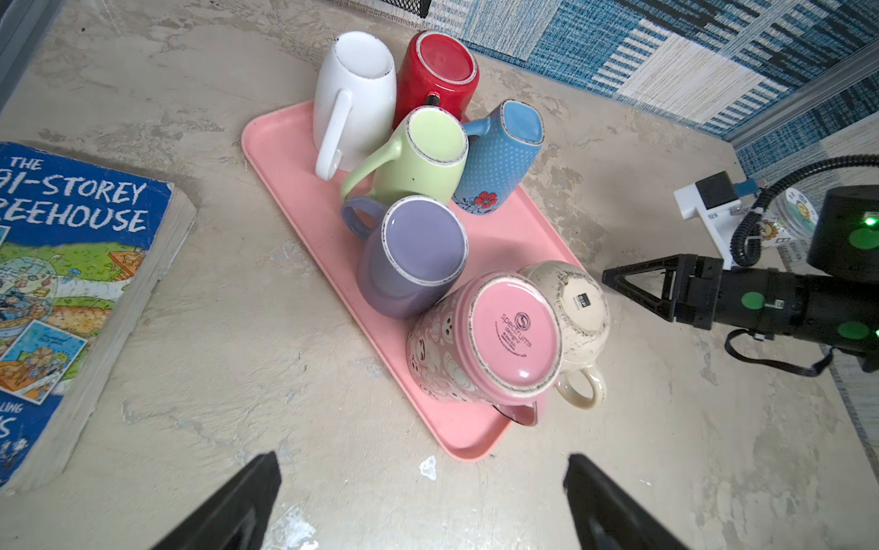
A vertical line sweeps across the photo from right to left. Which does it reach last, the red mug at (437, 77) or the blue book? the blue book
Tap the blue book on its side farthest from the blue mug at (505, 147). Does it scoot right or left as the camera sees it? right
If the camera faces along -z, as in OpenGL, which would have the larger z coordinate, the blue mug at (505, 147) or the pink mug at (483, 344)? the pink mug
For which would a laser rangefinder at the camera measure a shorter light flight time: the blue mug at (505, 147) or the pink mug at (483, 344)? the pink mug
